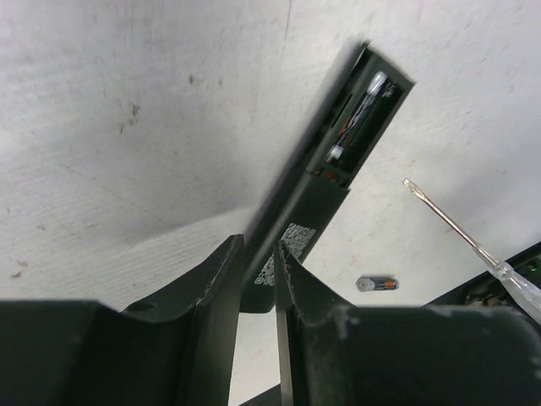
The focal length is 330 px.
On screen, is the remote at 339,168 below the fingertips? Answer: No.
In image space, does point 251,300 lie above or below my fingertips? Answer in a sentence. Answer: In the camera image, point 251,300 is below the fingertips.
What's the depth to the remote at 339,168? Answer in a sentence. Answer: The remote at 339,168 sits about 16.4 centimeters away.
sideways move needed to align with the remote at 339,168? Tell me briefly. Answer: Roughly 3.9 centimeters to the right for the remote at 339,168.
